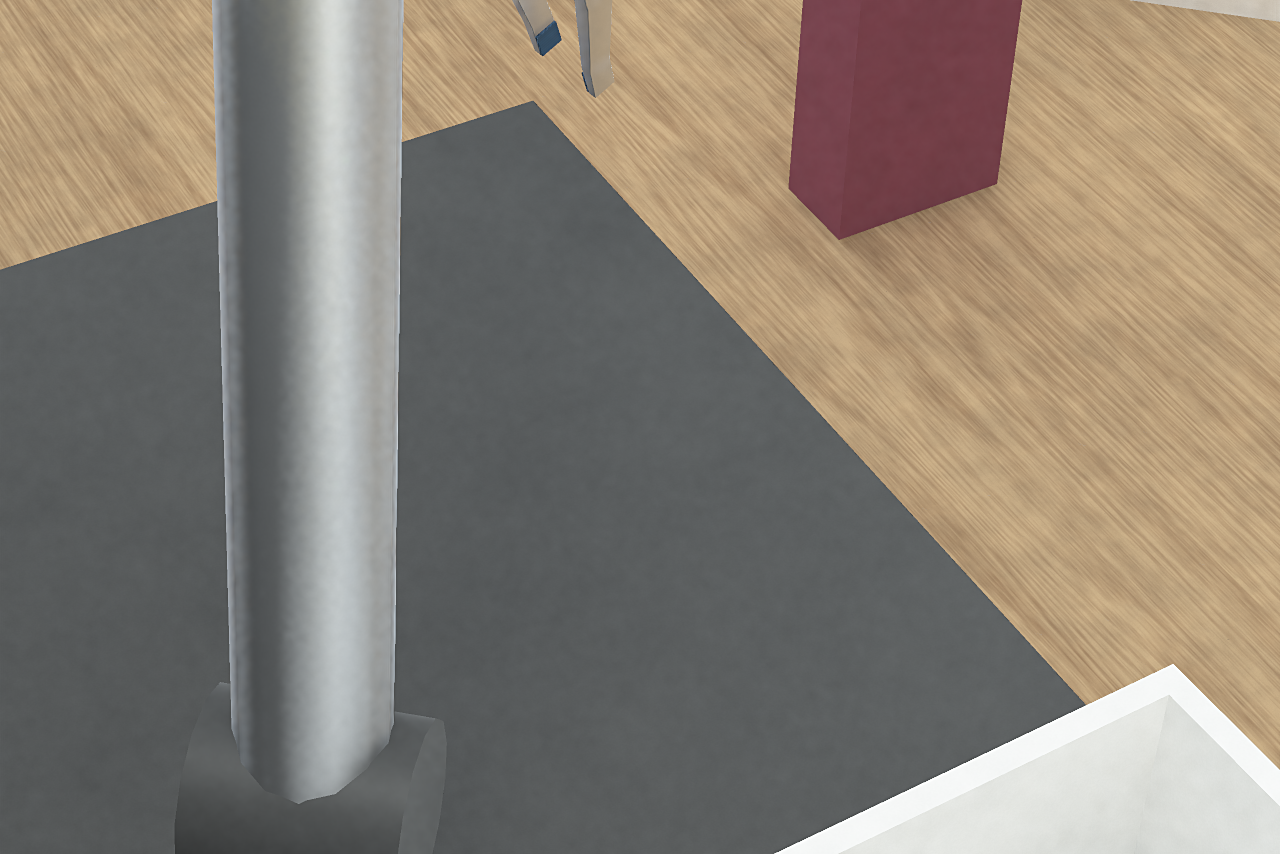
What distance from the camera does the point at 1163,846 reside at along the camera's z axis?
1154 millimetres

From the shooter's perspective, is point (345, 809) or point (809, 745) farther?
point (809, 745)

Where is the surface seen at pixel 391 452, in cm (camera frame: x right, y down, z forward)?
(-8.7, 0.9, 102.5)

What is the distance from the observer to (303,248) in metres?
0.95

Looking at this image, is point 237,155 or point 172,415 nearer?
point 237,155

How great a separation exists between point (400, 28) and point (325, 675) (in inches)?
9.75

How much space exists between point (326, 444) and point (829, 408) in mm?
1851

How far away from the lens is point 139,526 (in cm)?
147.6

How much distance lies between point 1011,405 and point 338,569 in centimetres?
186.8

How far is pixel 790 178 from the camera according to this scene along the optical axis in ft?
10.05

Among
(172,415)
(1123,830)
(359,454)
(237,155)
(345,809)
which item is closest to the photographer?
(237,155)

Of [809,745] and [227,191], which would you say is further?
[809,745]

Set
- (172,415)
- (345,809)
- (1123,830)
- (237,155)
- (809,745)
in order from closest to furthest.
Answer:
(237,155) < (345,809) < (1123,830) < (809,745) < (172,415)

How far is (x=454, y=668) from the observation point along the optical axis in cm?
141.1

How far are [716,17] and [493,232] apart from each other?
169.7 centimetres

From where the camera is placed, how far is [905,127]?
2959 mm

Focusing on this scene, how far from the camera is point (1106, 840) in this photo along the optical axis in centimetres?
115.6

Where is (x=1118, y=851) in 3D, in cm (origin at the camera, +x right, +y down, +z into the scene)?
(19.0, 16.9, 116.8)

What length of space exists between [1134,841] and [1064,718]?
0.314 feet

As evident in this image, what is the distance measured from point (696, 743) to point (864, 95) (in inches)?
63.15

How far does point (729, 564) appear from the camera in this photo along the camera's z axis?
1468mm

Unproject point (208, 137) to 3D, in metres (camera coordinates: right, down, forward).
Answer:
(-0.459, -0.308, 3.119)

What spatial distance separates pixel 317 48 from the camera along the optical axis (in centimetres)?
91.6
